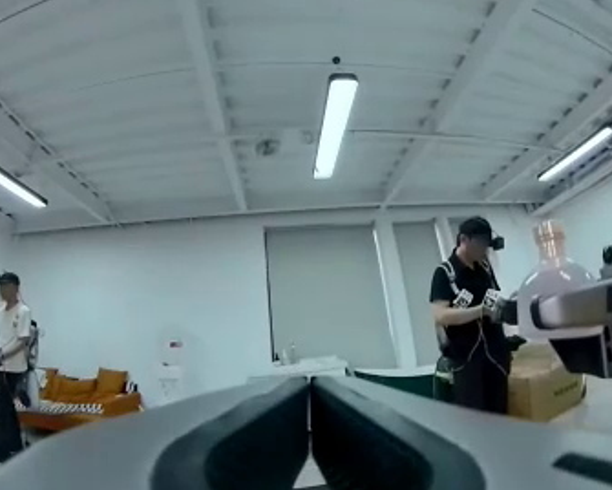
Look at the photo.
The estimated depth of the spot at (243, 364) from the camera is 2.89 meters.
Relative to the camera, the spot at (485, 81) sits at a depth of 1.83 meters.
As the crow flies, the spot at (52, 245) to the spot at (83, 218) is 0.68 meters.
The distance from the spot at (382, 335) to the spot at (207, 375) is 2.13 meters.
The camera sees the spot at (382, 335) at a depth of 3.27 meters.
